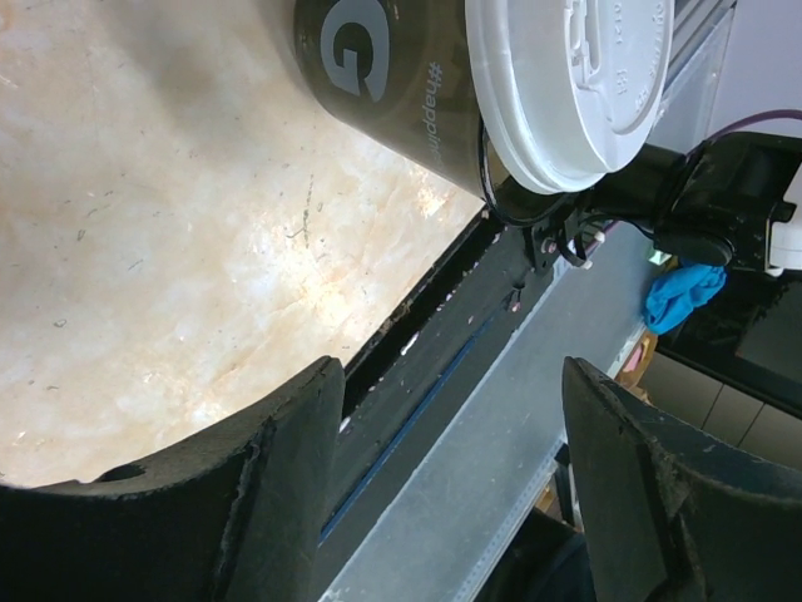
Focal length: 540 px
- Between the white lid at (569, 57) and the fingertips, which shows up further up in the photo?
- In the photo, the white lid at (569, 57) appears further up.
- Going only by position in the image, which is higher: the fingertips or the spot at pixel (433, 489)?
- The fingertips are higher in the image.
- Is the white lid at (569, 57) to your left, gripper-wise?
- No
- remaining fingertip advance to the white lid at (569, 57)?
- Roughly 1.5in ahead of the tips.
